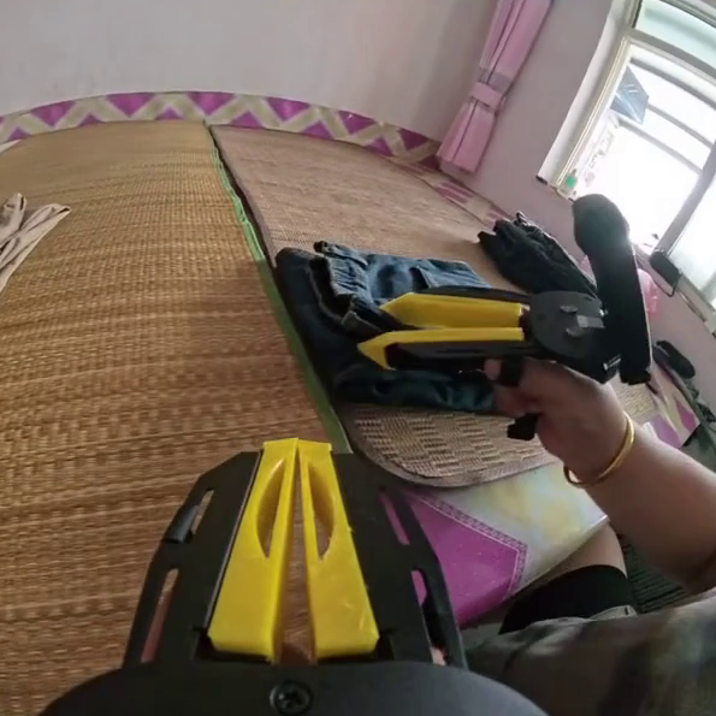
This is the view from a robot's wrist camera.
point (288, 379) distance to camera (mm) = 467
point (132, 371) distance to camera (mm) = 384
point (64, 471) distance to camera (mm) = 258
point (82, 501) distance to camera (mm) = 245
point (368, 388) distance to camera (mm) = 472
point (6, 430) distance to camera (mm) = 258
